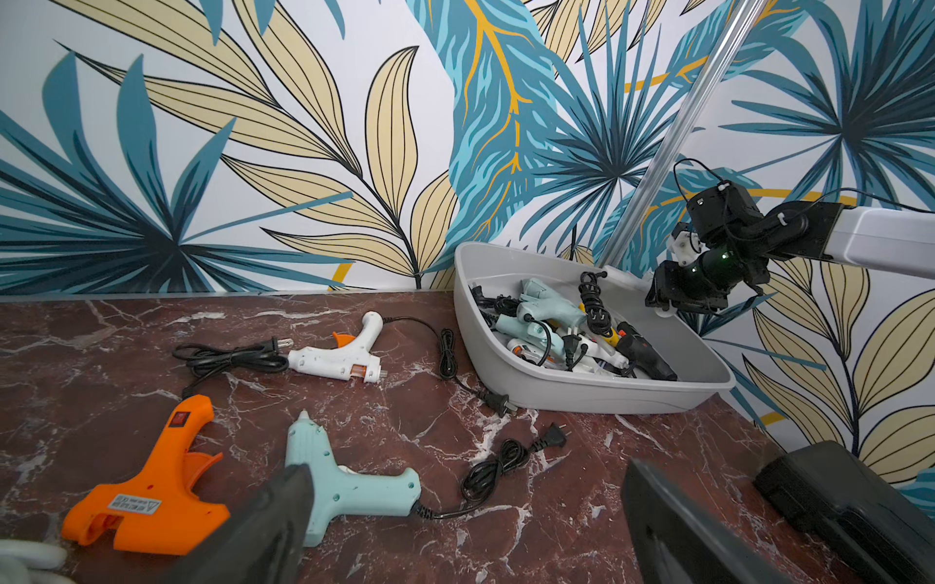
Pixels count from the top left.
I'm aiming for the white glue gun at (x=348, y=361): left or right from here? Left
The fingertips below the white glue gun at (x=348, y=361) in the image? Yep
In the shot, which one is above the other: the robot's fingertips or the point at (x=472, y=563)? The robot's fingertips
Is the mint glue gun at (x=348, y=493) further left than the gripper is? Yep
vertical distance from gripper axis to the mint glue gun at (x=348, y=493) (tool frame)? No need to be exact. 180 mm down
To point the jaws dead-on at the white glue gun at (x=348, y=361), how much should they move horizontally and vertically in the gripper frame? 141 mm left, 160 mm down
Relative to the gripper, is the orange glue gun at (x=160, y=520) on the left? Yep
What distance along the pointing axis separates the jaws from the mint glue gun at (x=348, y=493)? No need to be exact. Roughly 111 mm
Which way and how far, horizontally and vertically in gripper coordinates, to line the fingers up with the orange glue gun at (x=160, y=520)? 215 mm left, 150 mm down
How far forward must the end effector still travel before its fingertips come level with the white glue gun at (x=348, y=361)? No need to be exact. Roughly 251 mm
